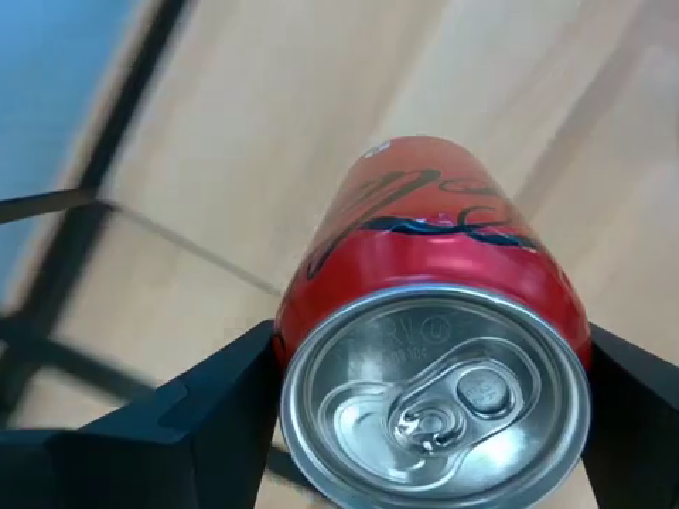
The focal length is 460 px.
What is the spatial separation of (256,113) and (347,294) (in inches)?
7.62

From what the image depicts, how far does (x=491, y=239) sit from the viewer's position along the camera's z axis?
0.245 feet

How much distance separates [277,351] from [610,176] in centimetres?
28.7

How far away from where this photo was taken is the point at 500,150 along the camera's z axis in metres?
0.246

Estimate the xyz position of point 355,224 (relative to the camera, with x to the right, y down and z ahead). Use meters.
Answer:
(0.003, -0.006, 0.085)

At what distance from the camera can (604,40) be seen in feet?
0.768

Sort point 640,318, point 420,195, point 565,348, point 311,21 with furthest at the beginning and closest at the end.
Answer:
point 640,318, point 311,21, point 420,195, point 565,348

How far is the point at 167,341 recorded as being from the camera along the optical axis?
0.317 m

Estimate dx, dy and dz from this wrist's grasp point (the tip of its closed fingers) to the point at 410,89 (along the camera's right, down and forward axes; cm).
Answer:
(2.2, -10.7, 13.1)

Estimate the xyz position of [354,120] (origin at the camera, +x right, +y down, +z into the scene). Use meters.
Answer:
(0.008, -0.071, 0.243)

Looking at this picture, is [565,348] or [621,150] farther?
[621,150]

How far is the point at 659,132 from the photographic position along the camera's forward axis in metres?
0.285

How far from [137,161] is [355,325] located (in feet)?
0.708

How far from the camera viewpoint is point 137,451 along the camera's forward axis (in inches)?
1.93

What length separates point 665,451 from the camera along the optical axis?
6.0 centimetres

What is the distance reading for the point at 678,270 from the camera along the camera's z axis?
306mm

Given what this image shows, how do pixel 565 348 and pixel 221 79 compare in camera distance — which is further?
pixel 221 79

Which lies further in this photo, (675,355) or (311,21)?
(675,355)

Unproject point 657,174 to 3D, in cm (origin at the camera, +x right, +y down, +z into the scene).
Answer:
(21.1, -5.3, 29.1)

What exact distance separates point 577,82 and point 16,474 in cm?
27.7

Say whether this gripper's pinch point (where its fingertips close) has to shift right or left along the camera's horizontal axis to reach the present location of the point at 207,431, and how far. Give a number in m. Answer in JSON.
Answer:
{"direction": "left", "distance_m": 0.034}

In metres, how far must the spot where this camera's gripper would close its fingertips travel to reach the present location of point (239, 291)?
0.217

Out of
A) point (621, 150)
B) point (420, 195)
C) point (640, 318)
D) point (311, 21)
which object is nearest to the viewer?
point (420, 195)

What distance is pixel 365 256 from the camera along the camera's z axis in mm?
75

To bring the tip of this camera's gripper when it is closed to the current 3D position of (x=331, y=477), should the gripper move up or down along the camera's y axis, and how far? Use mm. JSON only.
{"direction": "down", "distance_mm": 17}

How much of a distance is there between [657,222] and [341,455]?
31.5 cm

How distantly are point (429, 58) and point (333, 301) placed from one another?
20.2cm
